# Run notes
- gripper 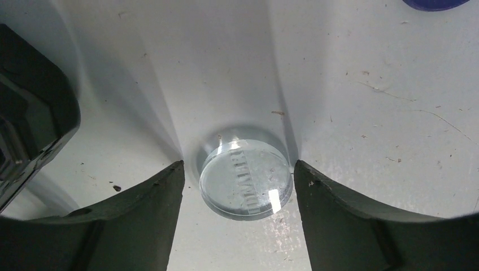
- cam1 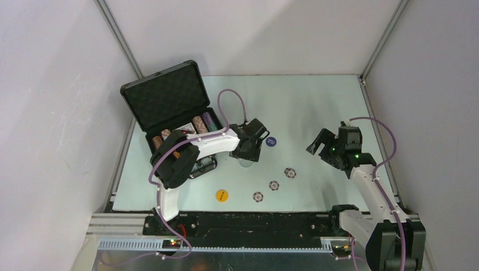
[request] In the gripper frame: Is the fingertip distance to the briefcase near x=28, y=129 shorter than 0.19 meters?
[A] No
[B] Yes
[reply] [B] Yes
